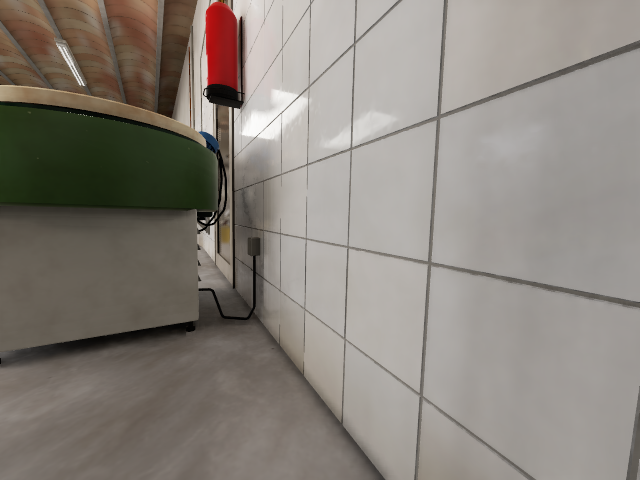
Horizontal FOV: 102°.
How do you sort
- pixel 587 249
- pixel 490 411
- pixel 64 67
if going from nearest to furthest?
pixel 587 249
pixel 490 411
pixel 64 67

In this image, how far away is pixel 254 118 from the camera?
3.897ft

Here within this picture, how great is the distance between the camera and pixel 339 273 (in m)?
0.595

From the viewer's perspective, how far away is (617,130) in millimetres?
217

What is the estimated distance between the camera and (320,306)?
679 millimetres

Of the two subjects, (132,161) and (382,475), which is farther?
(132,161)

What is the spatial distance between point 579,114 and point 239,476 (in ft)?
2.346

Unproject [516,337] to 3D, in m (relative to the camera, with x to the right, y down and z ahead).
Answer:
(0.217, 0.107, 0.286)

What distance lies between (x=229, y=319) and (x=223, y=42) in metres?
1.326

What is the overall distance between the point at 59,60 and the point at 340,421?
24.939 feet

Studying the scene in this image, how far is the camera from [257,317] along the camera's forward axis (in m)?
1.222

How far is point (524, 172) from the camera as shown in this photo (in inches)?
10.86

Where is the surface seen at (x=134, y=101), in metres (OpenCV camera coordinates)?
(-4.729, -3.531, 6.620)

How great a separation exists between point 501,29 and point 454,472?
0.559m

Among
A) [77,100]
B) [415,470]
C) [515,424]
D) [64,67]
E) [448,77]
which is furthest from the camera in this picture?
[64,67]

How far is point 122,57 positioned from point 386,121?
21.019 ft

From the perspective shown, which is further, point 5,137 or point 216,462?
point 5,137

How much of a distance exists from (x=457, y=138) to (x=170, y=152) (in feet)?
3.008

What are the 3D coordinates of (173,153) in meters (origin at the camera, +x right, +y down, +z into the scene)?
(-0.516, -0.305, 0.914)

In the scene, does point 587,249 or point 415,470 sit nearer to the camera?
point 587,249

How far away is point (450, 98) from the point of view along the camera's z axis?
34.8cm

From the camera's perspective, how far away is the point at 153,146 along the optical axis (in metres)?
0.858

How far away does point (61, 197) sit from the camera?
737 mm
